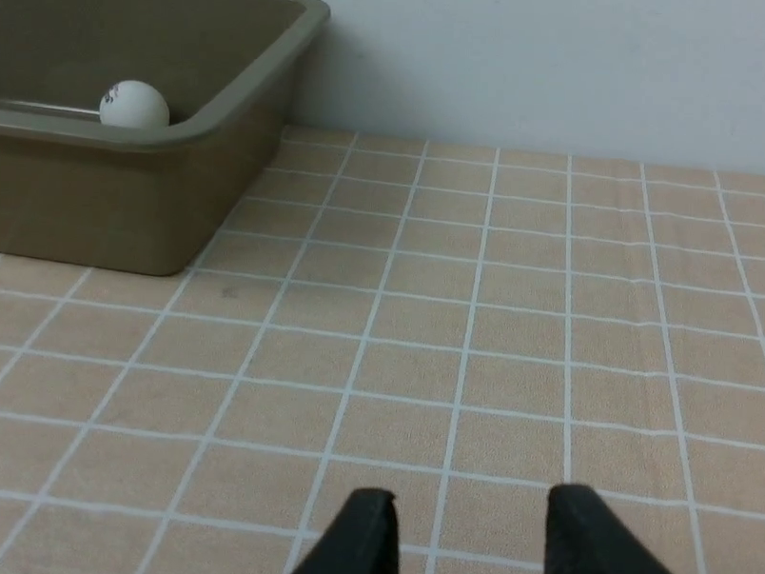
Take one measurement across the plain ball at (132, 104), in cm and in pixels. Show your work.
Physical size ≈ 3.8 cm
Opposite edges: (100, 104), (166, 104)
Size in the image = 166 − 100 = 66 px
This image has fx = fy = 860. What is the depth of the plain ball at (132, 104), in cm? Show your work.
Distance from the camera = focal length × physical size / size in the image = 860 × 3.8 / 66 = 49.5 cm
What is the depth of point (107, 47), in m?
0.551
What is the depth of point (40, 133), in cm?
35.8
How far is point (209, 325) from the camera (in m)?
0.404
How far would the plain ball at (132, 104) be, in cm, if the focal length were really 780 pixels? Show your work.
Distance from the camera = focal length × physical size / size in the image = 780 × 3.8 / 66 = 44.9 cm
